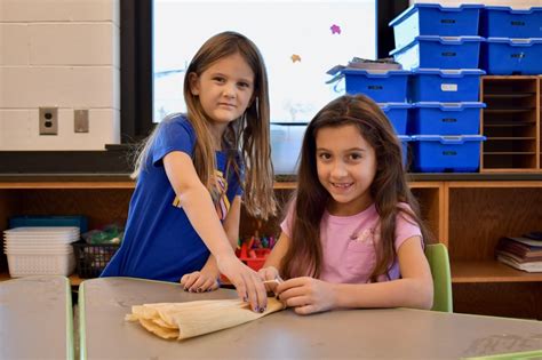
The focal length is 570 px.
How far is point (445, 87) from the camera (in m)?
2.174
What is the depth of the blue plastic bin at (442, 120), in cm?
216.6
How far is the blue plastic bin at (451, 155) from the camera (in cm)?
214.1
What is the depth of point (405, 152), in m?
2.154
